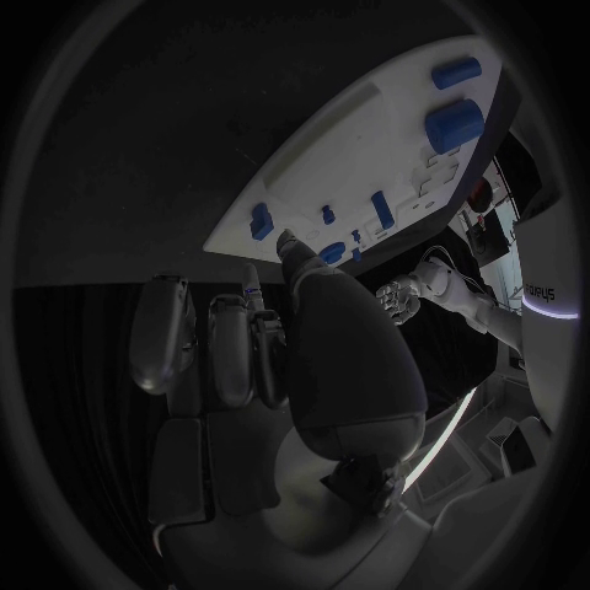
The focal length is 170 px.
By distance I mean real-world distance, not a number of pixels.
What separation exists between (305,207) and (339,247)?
17.3 centimetres

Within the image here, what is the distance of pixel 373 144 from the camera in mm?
111

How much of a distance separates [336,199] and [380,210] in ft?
0.19

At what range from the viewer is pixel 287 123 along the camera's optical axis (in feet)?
0.34

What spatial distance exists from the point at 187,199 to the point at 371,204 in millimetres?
220

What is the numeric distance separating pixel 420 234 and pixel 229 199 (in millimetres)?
630

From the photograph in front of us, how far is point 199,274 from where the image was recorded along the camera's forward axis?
24.8 centimetres

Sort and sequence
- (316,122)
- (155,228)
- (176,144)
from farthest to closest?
(155,228)
(316,122)
(176,144)

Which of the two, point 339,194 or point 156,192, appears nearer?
point 156,192

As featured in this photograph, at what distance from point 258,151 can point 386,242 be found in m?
0.45

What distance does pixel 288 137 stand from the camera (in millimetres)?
115

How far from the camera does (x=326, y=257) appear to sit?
333 mm

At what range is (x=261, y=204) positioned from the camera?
15.5 centimetres

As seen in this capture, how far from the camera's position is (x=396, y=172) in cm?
16.7

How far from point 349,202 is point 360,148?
70 millimetres

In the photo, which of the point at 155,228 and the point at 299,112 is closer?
the point at 299,112

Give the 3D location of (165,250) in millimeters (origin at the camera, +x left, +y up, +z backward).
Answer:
(154, 44, -168)

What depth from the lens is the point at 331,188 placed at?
154 mm

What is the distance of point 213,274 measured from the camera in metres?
0.27

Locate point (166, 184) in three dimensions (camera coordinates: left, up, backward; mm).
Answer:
(105, 75, -106)

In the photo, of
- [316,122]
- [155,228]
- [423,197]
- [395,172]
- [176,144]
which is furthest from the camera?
[423,197]

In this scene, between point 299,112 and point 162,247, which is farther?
point 162,247

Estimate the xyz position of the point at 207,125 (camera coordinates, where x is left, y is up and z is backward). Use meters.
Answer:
(0.058, 0.095, -0.085)
